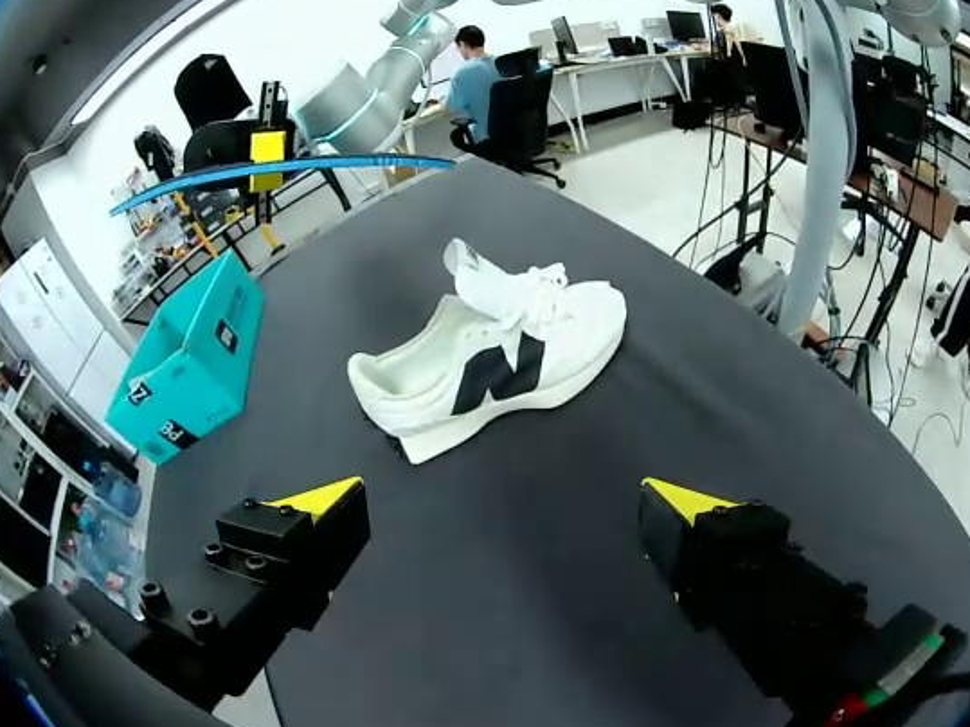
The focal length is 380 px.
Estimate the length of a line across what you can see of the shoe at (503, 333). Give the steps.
True size ~ 24.6 cm
Opposite edges: (403, 447), (562, 266)
Size in pixels = sqrt((562 - 403)**2 + (447 - 266)**2) = 241 px
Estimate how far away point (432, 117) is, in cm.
235.7
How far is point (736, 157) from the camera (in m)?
2.315
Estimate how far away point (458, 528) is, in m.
0.313
